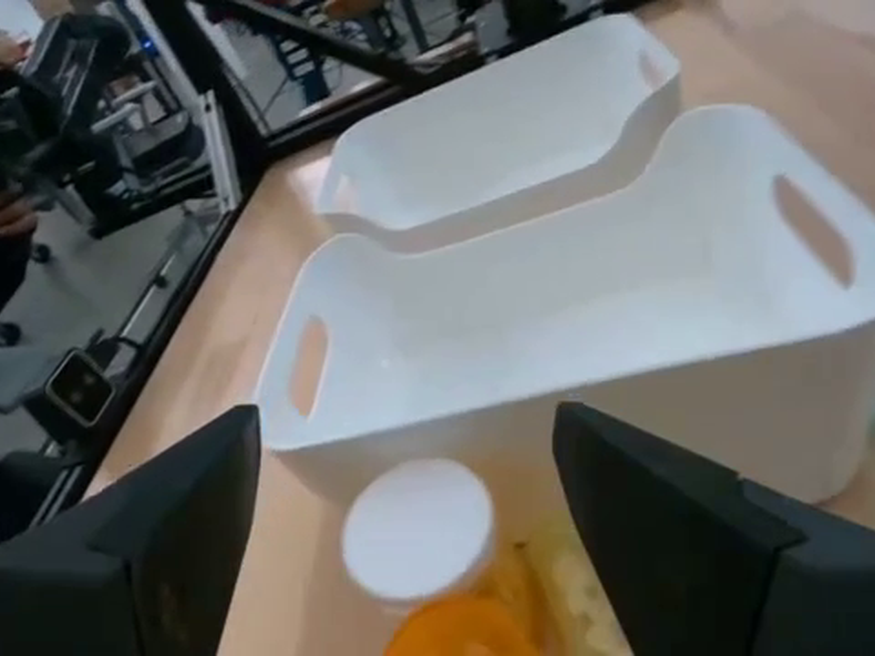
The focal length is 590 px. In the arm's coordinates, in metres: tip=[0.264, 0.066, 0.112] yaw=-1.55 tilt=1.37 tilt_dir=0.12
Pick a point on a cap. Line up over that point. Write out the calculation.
Cap: pixel (416, 525)
Where the gripper would land: (528, 614)
Gap right in the picture ≈ -0.024 m
Gap up in the picture ≈ 0.031 m
Picture right, in the arm's axes = (cos(yaw), sin(yaw)) = (cos(-1.55), sin(-1.55)) = (0.021, -1.000)
Picture up, in the arm's axes = (-sin(yaw), cos(yaw)) = (1.000, 0.021)
Move = gap right × picture right + gap up × picture up = -0.024 × (0.021, -1.000) + 0.031 × (1.000, 0.021) = (0.030, 0.025) m
Target = tip + move = (0.264, 0.066) + (0.030, 0.025) = (0.294, 0.091) m
Distance to move = √(0.030² + 0.025²) = 0.039 m
Lined up before the move (within 0.02 m)? 0.039 ≥ 0.02, so no
